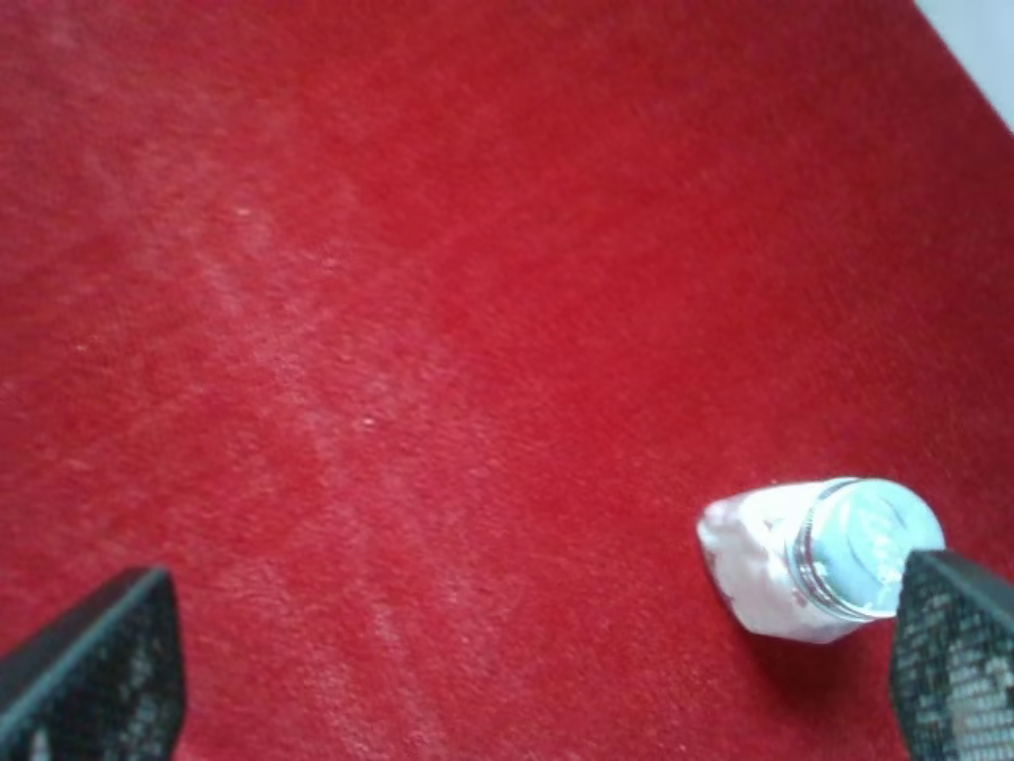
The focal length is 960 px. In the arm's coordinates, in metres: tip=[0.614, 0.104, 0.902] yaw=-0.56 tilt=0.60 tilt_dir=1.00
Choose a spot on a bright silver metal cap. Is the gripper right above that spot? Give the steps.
Bright silver metal cap: pixel (861, 531)
Spot straight below the gripper: (494, 601)
Gap right in the image ≈ 0.079 m
Gap up in the image ≈ 0.017 m
Image right, in the arm's axes = (cos(yaw), sin(yaw)) = (cos(-0.56), sin(-0.56)) = (0.847, -0.531)
Image up, in the arm's axes = (-sin(yaw), cos(yaw)) = (0.531, 0.847)
Move = gap right * image right + gap up * image up = 0.079 * (0.847, -0.531) + 0.017 * (0.531, 0.847) = (0.076, -0.028) m
New position = tip + move = (0.614, 0.104) + (0.076, -0.028) = (0.690, 0.076) m
Distance to move = sqrt(0.076^2 + (-0.028)^2) = 0.081 m
Lined up (within 0.02 m)? 0.081 >= 0.02, so no
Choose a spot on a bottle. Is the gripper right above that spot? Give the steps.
Bottle: pixel (804, 558)
Spot straight below the gripper: (494, 601)
Gap right in the image ≈ 0.068 m
Gap up in the image ≈ 0.011 m
Image right, in the arm's axes = (cos(yaw), sin(yaw)) = (cos(-0.56), sin(-0.56)) = (0.847, -0.531)
Image up, in the arm's axes = (-sin(yaw), cos(yaw)) = (0.531, 0.847)
Move = gap right * image right + gap up * image up = 0.068 * (0.847, -0.531) + 0.011 * (0.531, 0.847) = (0.063, -0.027) m
New position = tip + move = (0.614, 0.104) + (0.063, -0.027) = (0.677, 0.077) m
Distance to move = sqrt(0.063^2 + (-0.027)^2) = 0.069 m
Lined up (within 0.02 m)? 0.069 >= 0.02, so no
